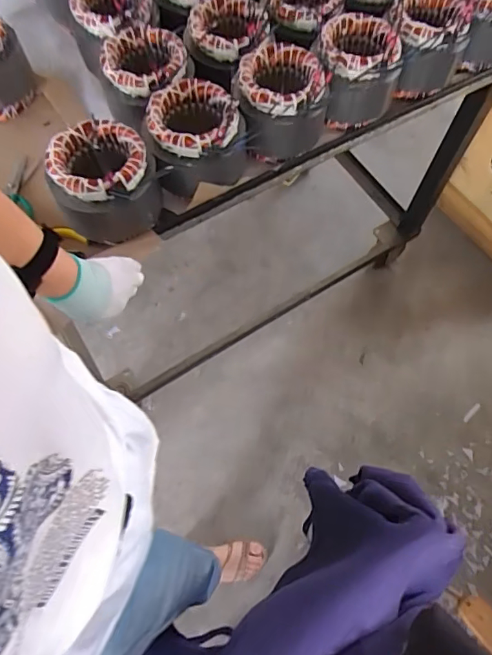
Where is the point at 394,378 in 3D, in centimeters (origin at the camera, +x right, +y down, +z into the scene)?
(50.4, 17.3, 156.0)

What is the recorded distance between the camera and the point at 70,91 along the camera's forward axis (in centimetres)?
91.0

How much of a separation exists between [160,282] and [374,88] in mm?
1178

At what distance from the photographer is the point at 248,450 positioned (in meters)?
1.48

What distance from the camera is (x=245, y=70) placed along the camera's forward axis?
728 millimetres

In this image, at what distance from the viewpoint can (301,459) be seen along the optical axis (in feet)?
4.85

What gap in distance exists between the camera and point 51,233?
1.804 feet

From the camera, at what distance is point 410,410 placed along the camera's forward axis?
1.52 meters

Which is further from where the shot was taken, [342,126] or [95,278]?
[342,126]

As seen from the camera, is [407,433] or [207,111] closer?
[207,111]

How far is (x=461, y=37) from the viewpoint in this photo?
73.8 cm

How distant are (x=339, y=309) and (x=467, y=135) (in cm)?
69.1

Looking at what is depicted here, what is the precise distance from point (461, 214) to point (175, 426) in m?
1.28

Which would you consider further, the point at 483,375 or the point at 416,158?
the point at 416,158

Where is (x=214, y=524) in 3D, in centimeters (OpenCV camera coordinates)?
(-8.9, 56.9, 136.2)

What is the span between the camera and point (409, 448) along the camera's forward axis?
148.2cm

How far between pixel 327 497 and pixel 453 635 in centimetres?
41.5

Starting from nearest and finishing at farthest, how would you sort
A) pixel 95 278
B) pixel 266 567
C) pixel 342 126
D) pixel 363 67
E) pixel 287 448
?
1. pixel 95 278
2. pixel 363 67
3. pixel 342 126
4. pixel 266 567
5. pixel 287 448

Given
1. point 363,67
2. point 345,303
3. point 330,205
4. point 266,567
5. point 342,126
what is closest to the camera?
point 363,67

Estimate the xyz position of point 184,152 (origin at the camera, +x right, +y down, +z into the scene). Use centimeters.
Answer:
(-8.7, -25.1, 67.3)

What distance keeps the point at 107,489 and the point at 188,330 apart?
50.92 inches

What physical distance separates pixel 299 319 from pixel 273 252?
344 mm

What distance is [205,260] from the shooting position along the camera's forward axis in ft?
5.90
